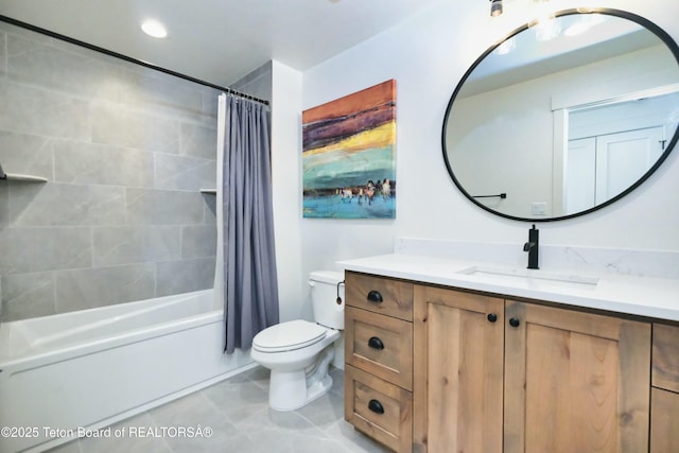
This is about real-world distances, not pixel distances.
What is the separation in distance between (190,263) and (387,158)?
6.63 ft

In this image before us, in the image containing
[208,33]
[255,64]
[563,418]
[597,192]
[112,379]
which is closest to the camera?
[563,418]

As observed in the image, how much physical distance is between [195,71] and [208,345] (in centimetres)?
224

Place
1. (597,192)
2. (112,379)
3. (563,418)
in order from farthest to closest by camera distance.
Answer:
1. (112,379)
2. (597,192)
3. (563,418)

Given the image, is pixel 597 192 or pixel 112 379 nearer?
pixel 597 192

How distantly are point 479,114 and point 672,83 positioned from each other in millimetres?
690

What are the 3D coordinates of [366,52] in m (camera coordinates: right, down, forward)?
(0.19, -1.20, 2.09)

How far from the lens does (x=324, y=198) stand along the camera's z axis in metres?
2.33

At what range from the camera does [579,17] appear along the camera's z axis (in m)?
1.30

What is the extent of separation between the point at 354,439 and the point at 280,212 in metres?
1.62

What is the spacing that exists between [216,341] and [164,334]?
360 millimetres

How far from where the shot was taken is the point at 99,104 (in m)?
2.27

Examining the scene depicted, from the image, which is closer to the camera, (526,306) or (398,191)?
(526,306)

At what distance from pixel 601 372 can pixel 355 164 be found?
1.63m

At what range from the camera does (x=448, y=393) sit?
1.17 metres

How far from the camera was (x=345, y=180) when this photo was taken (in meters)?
2.18

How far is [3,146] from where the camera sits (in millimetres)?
1926

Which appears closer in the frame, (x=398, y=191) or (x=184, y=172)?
(x=398, y=191)

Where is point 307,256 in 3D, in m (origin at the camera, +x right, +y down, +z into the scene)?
(-0.27, 0.25, 2.53)

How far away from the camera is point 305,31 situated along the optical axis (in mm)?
1998

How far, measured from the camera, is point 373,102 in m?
2.01

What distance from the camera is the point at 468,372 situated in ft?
3.67

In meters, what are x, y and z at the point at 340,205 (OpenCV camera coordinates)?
(0.00, -0.16, 2.22)
